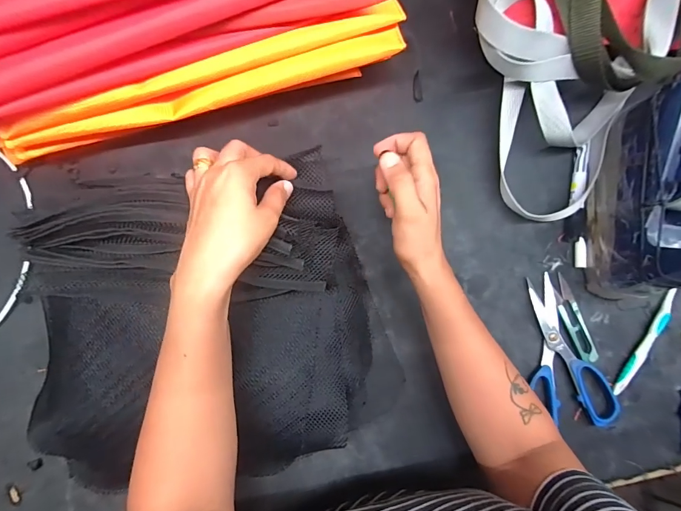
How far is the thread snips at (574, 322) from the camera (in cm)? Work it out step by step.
Opposite edges: (556, 271), (594, 362)
True span ≈ 11.1 cm
Apparent span = √((594 - 556)² + (362 - 271)²) = 99 px
Focal length ≈ 360 px
Depth = focal length · true span / apparent span = 360 · 11.1 / 99 = 40.4 cm
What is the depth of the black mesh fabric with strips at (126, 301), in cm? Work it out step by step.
Opposite edges: (45, 317), (368, 317)
True span ≈ 31.3 cm
Apparent span = 368 - 45 = 323 px
Depth = focal length · true span / apparent span = 360 · 31.3 / 323 = 34.9 cm
